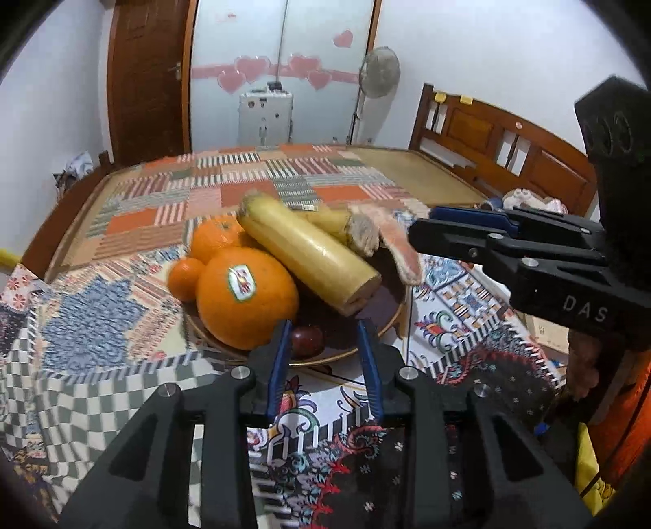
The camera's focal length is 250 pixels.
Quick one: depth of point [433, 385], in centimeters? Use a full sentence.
In this image, the depth of point [433, 385] is roughly 6.8cm.
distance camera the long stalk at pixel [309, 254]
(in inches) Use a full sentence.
In this image, the depth of the long stalk at pixel [309, 254] is roughly 5.9in.
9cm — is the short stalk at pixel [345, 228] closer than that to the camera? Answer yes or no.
no
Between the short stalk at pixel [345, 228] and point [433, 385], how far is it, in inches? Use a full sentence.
The distance of point [433, 385] from the short stalk at pixel [345, 228] is about 4.9in.
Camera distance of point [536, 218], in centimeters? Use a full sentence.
Point [536, 218] has a depth from the camera of 11.7cm.
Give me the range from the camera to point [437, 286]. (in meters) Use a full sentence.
The distance between the lens and point [437, 286] is 0.248m.
